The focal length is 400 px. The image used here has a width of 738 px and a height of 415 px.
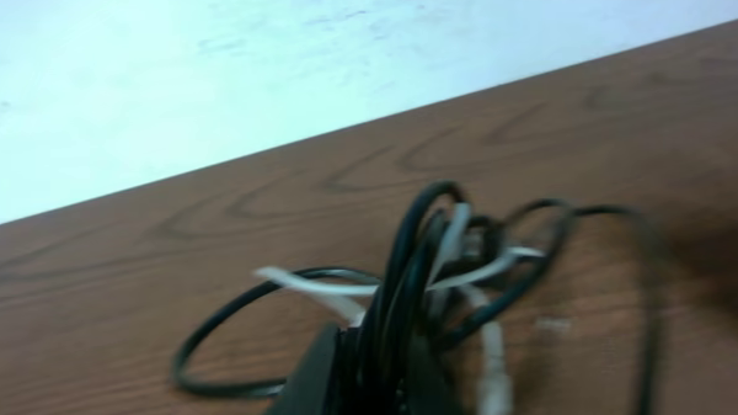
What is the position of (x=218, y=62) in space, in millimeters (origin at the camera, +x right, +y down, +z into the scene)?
(-168, -162, 441)

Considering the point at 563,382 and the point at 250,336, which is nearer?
the point at 563,382

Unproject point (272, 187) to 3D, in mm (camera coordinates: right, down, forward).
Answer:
(-114, -23, 473)

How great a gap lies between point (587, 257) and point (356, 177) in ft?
0.804

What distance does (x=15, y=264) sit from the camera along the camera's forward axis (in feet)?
1.518

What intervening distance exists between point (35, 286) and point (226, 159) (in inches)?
9.85

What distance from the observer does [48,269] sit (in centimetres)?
44.5

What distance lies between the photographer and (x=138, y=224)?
0.471 metres

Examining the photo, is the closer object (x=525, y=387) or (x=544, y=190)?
(x=525, y=387)

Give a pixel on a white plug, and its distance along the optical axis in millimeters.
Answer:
(495, 382), 282 millimeters

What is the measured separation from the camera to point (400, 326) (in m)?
0.083

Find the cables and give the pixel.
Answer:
(445,259)

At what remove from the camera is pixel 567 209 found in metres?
0.371

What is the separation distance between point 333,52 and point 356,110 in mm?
81

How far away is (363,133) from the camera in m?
0.513

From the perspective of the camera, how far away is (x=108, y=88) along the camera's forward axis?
43.7 cm

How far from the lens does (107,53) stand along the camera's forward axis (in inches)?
16.29

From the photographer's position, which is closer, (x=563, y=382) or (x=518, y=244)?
(x=563, y=382)

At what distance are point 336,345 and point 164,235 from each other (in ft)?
1.415
